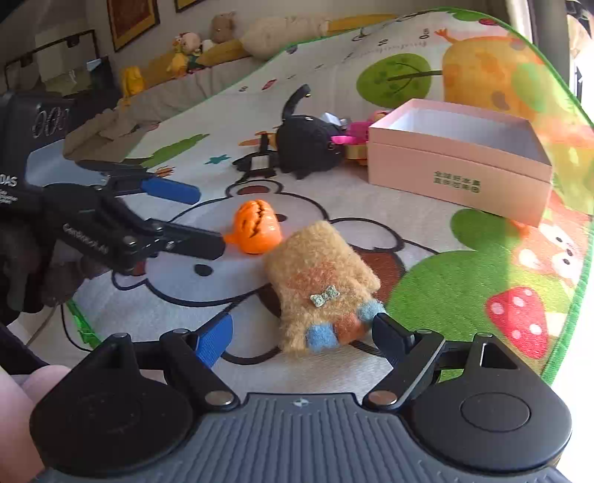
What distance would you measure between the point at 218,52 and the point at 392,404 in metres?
1.61

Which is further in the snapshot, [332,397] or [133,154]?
[133,154]

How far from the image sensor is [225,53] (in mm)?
1136

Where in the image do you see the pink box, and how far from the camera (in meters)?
(456, 182), 0.238 meters

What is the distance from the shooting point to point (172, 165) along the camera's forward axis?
0.47m

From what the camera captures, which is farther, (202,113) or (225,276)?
(202,113)

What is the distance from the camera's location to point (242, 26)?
1163 mm

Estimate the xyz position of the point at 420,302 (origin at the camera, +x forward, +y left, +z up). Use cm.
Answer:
(17.1, -8.0, -3.5)

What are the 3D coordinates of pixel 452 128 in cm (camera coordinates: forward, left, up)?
(35.7, -23.7, 18.9)

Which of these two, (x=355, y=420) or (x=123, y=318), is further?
(x=123, y=318)

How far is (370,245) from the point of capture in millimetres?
223

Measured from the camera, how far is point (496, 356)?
7.1 centimetres

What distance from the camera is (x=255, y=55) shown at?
101.2 centimetres

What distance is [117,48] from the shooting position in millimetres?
1518

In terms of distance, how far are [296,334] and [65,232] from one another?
0.463 ft

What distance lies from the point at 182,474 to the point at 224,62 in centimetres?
156.7

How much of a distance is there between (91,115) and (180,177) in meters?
2.03

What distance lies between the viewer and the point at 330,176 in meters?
0.33
